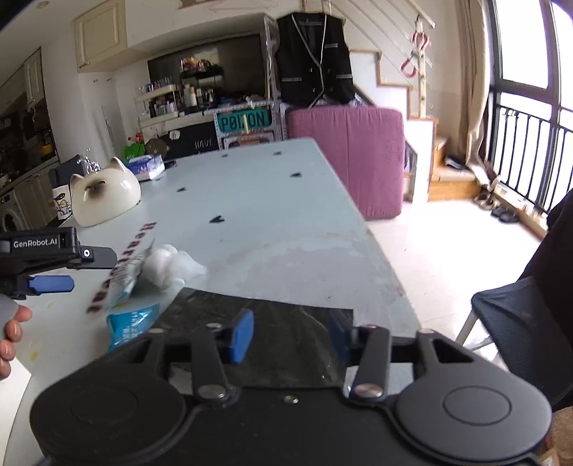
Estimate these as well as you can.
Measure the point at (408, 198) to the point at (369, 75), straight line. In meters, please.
1.00 meters
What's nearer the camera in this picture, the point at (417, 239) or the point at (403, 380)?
The point at (403, 380)
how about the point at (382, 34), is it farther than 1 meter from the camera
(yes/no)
Yes
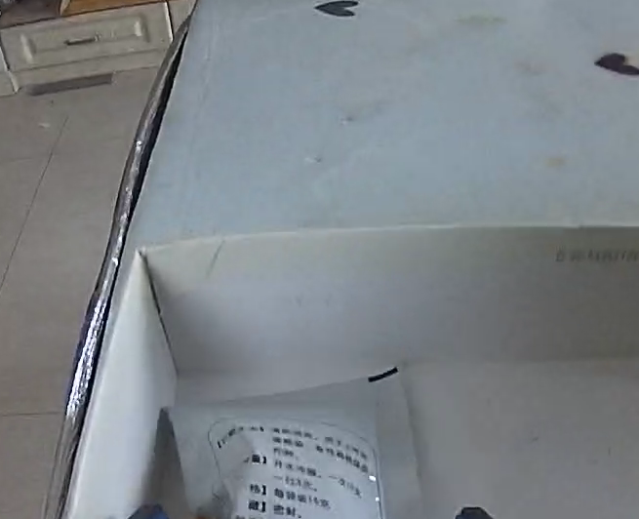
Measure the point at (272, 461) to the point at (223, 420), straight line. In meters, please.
0.03 meters
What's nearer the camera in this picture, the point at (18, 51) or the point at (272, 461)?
The point at (272, 461)
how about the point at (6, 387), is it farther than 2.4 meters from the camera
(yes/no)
No
